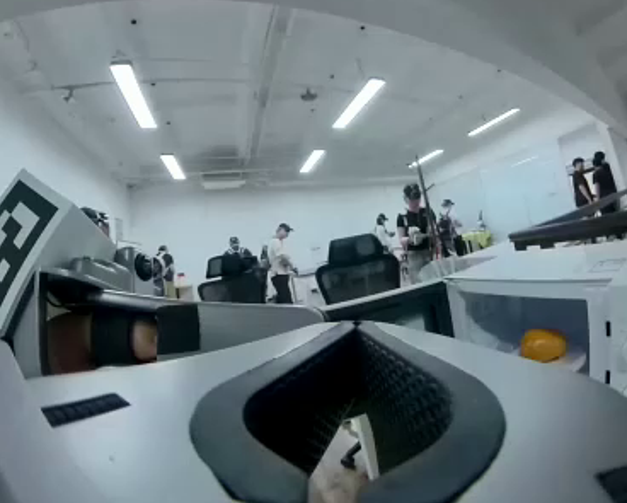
> Is the orange food at (544, 343) more than 0.27 meters from where the picture was taken? True or false?
True.
> Of the two, the surface at (520, 283) and the surface at (251, 14), which is closest to the camera?
surface at (520, 283)
> distance from the orange food at (544, 343) to the surface at (476, 104)? Give it in meters. Just the number.
5.22
> Camera-wise, the surface at (278, 171) or the surface at (503, 87), which is closer?
surface at (503, 87)
